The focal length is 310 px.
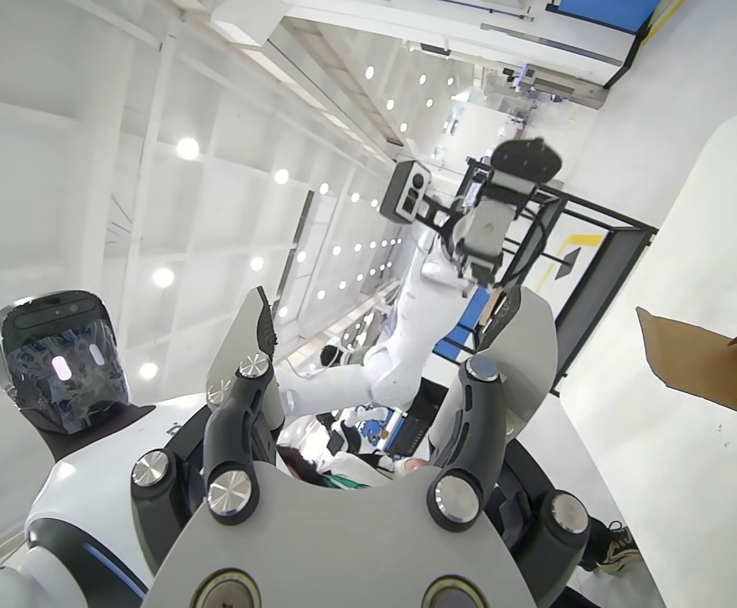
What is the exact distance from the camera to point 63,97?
1923 mm

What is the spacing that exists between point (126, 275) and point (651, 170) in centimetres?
433.1

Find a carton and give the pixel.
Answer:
(705,360)

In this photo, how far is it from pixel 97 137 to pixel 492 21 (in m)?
3.85

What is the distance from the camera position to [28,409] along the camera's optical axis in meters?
0.40

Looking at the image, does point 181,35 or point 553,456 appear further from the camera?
point 181,35

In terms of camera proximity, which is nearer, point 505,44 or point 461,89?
point 505,44

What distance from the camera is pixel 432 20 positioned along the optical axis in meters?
2.98

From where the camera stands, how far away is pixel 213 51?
2.79 m

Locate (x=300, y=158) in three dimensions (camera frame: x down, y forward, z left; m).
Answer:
(-2.078, 4.360, 1.080)

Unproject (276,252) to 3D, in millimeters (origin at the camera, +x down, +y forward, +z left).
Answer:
(-737, 4681, 1528)

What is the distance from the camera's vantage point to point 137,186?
264.9 centimetres

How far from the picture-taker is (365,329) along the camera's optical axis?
20.855 feet

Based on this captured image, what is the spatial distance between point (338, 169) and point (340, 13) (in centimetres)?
234.5

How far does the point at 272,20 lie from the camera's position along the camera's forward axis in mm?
2739

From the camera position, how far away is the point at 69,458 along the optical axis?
38.5 centimetres

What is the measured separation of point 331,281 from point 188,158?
3.70 m
